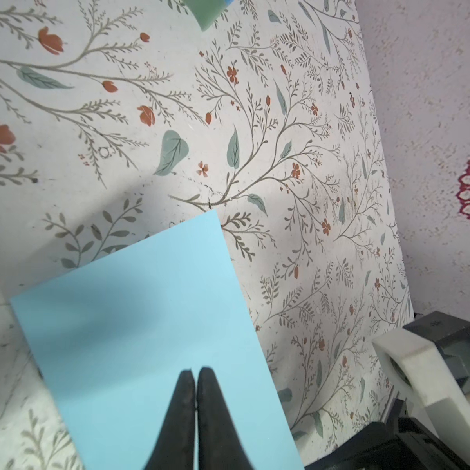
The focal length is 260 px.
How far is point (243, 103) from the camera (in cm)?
22.0
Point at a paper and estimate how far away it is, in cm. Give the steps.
Location: (105, 374)
Opposite edges: (58, 408), (257, 340)
Apparent span = √((257 - 58)² + (408 - 340)²) = 210 px
Actual span ≈ 9.1 cm
Distance from the camera = focal length · actual span / apparent span = 260 · 9.1 / 210 = 11.3 cm
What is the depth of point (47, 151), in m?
0.124
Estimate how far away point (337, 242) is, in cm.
31.1
